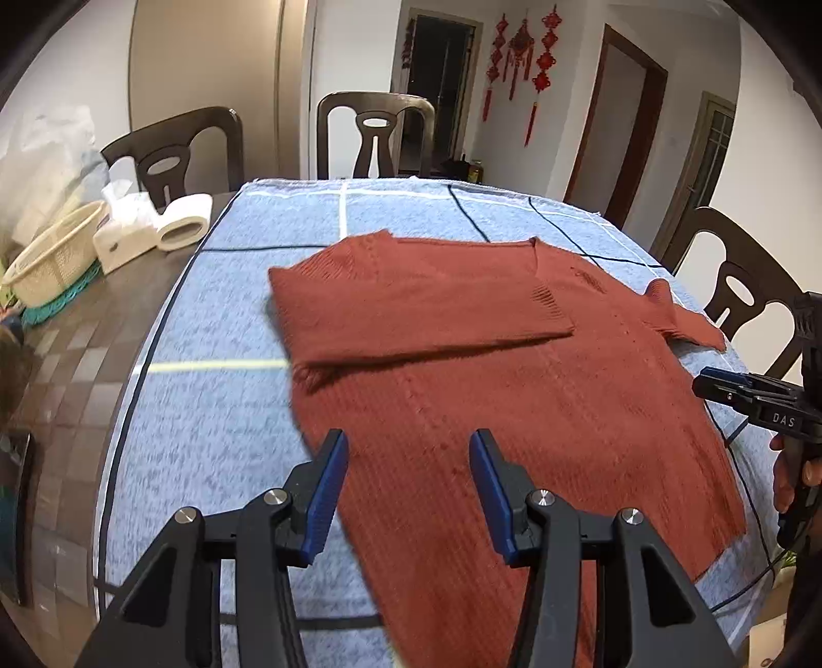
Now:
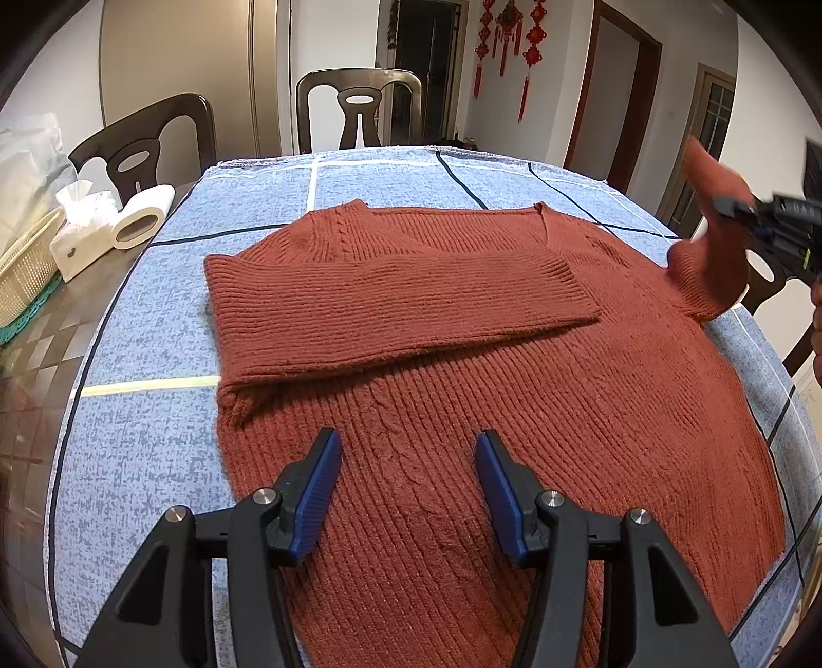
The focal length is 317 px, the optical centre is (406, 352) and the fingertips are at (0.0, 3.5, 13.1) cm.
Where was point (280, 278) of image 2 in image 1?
[331, 290]
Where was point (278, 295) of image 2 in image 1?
[332, 302]
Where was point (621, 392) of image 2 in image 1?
[584, 387]
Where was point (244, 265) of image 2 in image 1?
[300, 278]
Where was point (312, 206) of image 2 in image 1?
[345, 231]
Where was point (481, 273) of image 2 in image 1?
[482, 295]
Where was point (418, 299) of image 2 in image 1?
[436, 312]
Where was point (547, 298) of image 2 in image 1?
[532, 316]
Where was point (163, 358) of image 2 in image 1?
[233, 344]
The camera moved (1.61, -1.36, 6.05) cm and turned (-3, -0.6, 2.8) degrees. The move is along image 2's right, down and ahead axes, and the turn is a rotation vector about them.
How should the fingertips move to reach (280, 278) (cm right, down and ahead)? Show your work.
In image 1: (331, 290)
Lens distortion: too large to triangulate
Depth ≈ 16.7 cm
Right of the camera ≈ -7.2 cm
Down from the camera ≈ -4.2 cm
From the fingertips = (right, down, depth) - fingertips = (-7.2, -4.2, 16.7) - (0.0, 3.5, 13.1) = (-7.2, -7.7, 3.6) cm
Between the fingers? no
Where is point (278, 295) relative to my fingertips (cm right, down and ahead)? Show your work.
In image 1: (332, 302)
Lens distortion: too large to triangulate
Depth ≈ 15.7 cm
Right of the camera ≈ -6.8 cm
Down from the camera ≈ -3.1 cm
From the fingertips = (right, down, depth) - fingertips = (-6.8, -3.1, 15.7) - (0.0, 3.5, 13.1) = (-6.8, -6.6, 2.6) cm
Between the fingers? no
